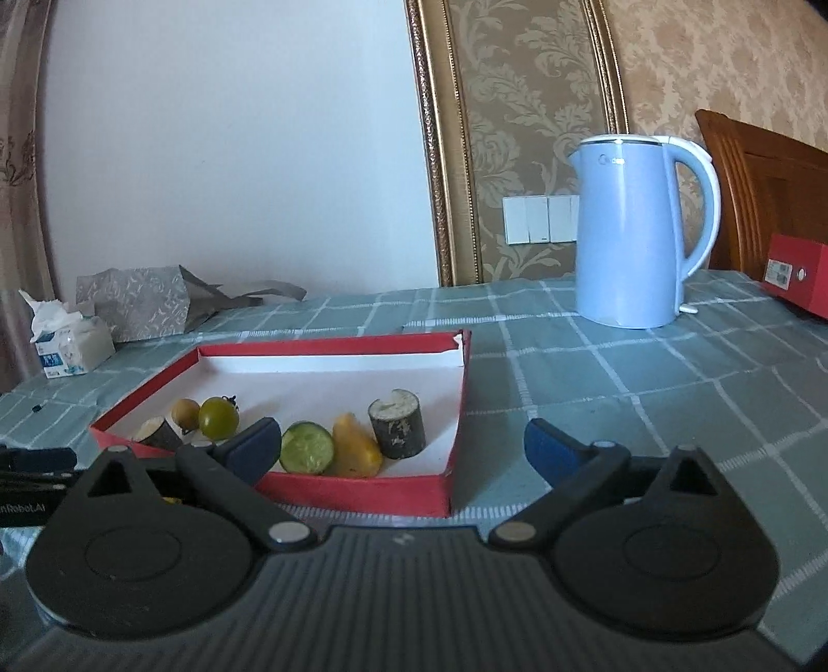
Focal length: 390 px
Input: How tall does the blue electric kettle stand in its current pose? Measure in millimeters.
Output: 220
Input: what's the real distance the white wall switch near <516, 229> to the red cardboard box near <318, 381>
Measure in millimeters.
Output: 500
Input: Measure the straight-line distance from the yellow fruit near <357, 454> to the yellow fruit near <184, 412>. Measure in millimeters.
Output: 179
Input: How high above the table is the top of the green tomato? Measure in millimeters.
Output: 35
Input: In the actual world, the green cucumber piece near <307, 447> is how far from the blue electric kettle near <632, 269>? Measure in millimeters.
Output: 403
